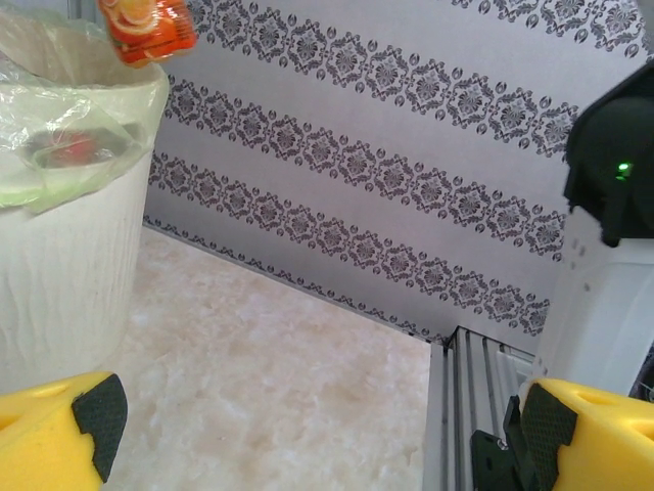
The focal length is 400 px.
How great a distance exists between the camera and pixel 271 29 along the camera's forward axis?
0.570 m

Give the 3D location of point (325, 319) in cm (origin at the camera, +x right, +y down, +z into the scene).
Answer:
(0.8, 10.6, 60.3)

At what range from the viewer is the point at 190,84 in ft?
2.096

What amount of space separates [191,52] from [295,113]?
0.189m

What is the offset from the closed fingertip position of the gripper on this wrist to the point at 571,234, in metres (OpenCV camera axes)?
(0.168, -0.044, 0.174)

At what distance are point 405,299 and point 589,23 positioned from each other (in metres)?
0.448

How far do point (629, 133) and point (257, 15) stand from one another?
1.689 feet

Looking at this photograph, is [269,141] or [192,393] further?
[269,141]

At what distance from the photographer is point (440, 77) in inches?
21.06

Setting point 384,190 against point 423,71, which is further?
point 384,190

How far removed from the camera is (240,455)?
39.0cm

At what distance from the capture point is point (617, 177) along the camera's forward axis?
214mm

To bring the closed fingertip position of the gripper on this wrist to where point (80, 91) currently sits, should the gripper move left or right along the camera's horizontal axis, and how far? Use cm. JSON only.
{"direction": "left", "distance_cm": 15.2}

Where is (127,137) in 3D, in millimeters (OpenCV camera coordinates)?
(-142, -82, 294)

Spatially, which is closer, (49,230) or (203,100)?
(49,230)

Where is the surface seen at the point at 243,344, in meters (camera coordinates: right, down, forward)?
(-0.098, 0.122, 0.515)

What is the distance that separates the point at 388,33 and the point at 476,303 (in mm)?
427

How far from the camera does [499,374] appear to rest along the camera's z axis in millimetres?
597

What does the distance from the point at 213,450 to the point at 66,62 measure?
431 mm

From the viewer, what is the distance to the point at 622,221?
21.5cm

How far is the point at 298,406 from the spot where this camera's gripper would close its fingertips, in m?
0.391

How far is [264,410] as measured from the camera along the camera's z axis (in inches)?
17.33

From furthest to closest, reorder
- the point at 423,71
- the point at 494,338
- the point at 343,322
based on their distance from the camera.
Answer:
the point at 494,338 > the point at 343,322 > the point at 423,71

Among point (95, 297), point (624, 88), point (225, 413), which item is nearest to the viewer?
point (624, 88)

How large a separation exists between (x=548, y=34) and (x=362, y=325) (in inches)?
17.84

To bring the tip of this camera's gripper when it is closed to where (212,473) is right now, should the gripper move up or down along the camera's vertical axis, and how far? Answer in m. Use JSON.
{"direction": "down", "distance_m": 0.173}

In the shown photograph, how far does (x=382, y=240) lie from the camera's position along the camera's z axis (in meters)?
0.655
